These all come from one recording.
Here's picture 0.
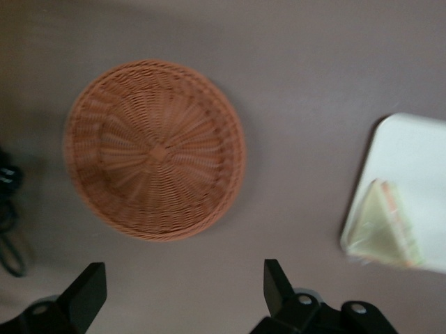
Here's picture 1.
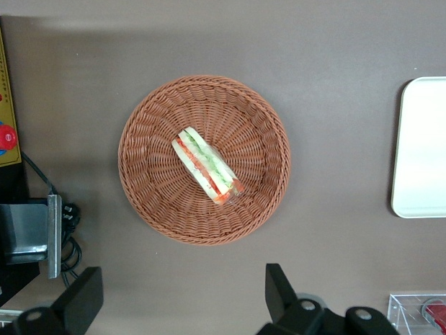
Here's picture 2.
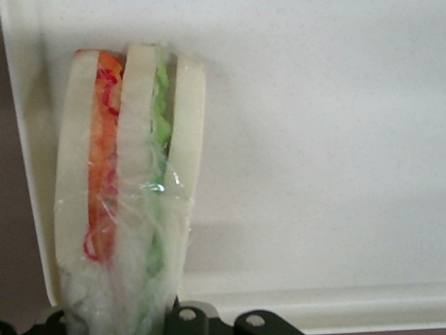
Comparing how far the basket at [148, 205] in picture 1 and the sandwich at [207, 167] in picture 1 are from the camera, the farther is the basket.
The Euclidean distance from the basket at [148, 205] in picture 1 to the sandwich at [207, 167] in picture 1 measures 15 cm.
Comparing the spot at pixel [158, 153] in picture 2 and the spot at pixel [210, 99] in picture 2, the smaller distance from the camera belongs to the spot at pixel [158, 153] in picture 2.
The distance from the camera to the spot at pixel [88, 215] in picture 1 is 55 cm.
